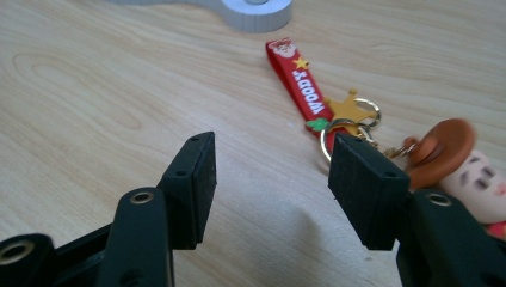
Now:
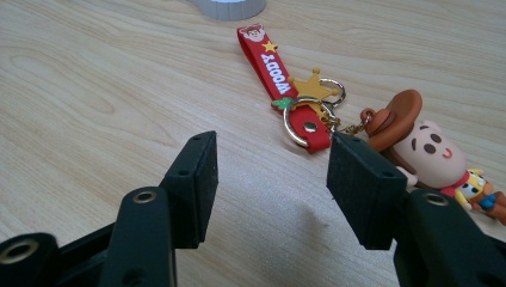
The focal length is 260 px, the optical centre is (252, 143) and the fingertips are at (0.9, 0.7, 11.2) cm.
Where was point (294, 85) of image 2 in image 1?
[329, 106]
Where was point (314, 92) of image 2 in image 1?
[351, 114]
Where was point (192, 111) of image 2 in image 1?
[222, 129]
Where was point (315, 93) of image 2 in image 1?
[352, 116]
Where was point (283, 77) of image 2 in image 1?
[316, 95]
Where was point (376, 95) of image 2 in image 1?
[411, 117]
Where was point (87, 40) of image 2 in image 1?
[111, 49]
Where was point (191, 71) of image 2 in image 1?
[219, 85]
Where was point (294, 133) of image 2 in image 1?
[330, 157]
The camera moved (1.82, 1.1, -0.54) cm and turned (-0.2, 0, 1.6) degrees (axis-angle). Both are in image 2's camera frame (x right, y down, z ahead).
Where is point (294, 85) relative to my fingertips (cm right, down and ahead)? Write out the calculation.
Same point in image 1: (329, 106)
Lens distortion: small
Without the rotation = (329, 106) rotated by (0.2, 0, -1.6) degrees = (328, 103)
Shift in x = 328 - 294 = 34 px
Pixels from centre = 328 - 252 = 76 px
Depth = (focal length · move right - pixels from centre · move ahead) / shift = (260 · 1.82 - 76 · (-0.54)) / 34 = (473.2 - (-41.04)) / 34 = 514.24 / 34 = 15.1 cm
Right of the camera = (x - centre x) · depth / focal length = (294 - 252) · 15.1 / 260 = 2.4 cm
Down from the camera = (y - centre y) · depth / focal length = (85 - 143) · 15.1 / 260 = -3.4 cm
Offset = (right, down, depth) - fingertips = (2.4, -3.4, 15.1) - (0.9, 0.7, 11.2) = (1.5, -4.1, 3.9) cm
Would closing now pinch that exact spot? no
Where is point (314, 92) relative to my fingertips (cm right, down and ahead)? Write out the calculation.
Same point in image 1: (351, 114)
Lens distortion: small
Without the rotation = (351, 114) rotated by (0.2, 0, -1.6) degrees = (350, 110)
Shift in x = 350 - 314 = 36 px
Pixels from centre = 350 - 252 = 98 px
Depth = (focal length · move right - pixels from centre · move ahead) / shift = (260 · 1.82 - 98 · (-0.54)) / 36 = (473.2 - (-52.92)) / 36 = 526.12 / 36 = 14.6 cm
Right of the camera = (x - centre x) · depth / focal length = (314 - 252) · 14.6 / 260 = 3.5 cm
Down from the camera = (y - centre y) · depth / focal length = (92 - 143) · 14.6 / 260 = -2.9 cm
Offset = (right, down, depth) - fingertips = (3.5, -2.9, 14.6) - (0.9, 0.7, 11.2) = (2.6, -3.6, 3.4) cm
Would closing now pinch that exact spot? no
